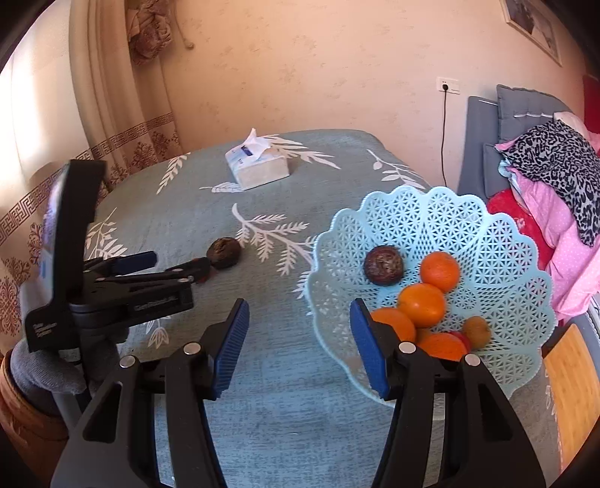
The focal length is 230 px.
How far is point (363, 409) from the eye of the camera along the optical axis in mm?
129

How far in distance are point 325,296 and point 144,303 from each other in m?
0.12

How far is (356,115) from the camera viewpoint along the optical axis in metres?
1.04

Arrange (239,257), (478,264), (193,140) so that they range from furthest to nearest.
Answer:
1. (193,140)
2. (239,257)
3. (478,264)

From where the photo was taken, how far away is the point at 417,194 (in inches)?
8.59

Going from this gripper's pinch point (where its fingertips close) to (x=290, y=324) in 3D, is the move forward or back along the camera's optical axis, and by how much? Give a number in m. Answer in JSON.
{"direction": "forward", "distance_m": 0.064}

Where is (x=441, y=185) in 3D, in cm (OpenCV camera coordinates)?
(97.4, -40.9, 129.4)

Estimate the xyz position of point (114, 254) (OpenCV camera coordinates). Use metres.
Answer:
(-0.314, 0.014, 0.307)

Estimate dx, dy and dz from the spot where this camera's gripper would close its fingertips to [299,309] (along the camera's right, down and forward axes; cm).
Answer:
(0.1, 2.1, 7.5)

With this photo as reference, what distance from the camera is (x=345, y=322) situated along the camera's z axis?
16.1cm

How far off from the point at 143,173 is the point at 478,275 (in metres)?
0.76

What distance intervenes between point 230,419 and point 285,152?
1.624 ft

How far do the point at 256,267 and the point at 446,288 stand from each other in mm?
192

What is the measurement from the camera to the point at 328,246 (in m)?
0.19

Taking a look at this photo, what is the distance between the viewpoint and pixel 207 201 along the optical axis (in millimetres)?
376

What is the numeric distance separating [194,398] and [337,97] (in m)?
1.24

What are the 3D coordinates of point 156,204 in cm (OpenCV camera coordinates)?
(-28.8, -8.6, 40.5)

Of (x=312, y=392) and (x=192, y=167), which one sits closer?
(x=312, y=392)

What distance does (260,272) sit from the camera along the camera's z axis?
0.802 feet

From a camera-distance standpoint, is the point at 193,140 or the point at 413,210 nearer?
the point at 413,210

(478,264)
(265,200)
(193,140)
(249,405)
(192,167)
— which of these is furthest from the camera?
(193,140)

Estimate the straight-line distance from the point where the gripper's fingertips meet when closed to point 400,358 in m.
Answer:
0.07

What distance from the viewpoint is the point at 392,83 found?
2.997 feet

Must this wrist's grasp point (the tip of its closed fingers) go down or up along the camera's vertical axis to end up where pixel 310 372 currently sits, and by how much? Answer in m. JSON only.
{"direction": "down", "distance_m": 0.060}

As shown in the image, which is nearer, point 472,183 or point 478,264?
point 478,264

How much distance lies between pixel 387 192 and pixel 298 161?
0.671 ft

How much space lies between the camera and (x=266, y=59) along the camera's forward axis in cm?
83.2
